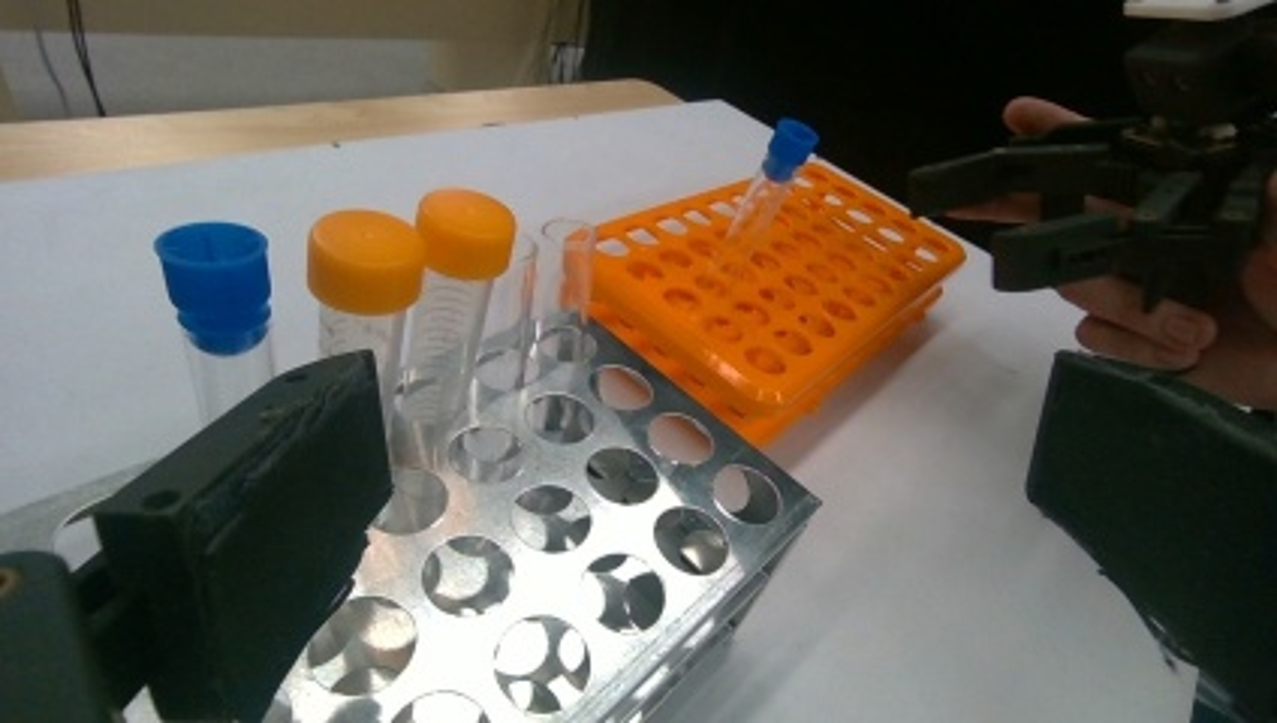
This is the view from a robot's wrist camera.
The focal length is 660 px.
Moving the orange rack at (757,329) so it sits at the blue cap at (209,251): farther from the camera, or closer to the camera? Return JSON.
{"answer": "closer"}
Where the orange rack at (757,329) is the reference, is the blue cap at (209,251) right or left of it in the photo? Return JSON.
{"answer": "left"}
